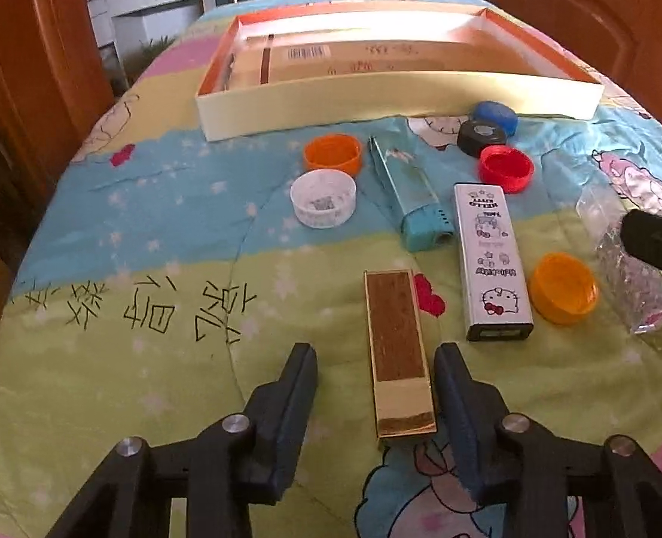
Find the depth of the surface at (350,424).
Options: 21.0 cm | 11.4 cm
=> 11.4 cm
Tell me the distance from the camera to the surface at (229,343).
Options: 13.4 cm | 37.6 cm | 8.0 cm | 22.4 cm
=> 13.4 cm
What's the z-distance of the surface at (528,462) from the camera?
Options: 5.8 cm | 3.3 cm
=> 5.8 cm
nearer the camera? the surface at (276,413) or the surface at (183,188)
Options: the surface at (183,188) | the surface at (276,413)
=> the surface at (276,413)
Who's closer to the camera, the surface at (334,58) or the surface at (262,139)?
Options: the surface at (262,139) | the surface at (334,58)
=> the surface at (262,139)
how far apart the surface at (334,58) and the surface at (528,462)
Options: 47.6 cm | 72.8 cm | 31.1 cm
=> 31.1 cm
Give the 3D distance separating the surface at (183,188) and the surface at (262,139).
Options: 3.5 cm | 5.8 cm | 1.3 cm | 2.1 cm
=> 5.8 cm
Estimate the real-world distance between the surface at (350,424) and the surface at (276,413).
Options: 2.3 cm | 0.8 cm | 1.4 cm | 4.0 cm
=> 4.0 cm
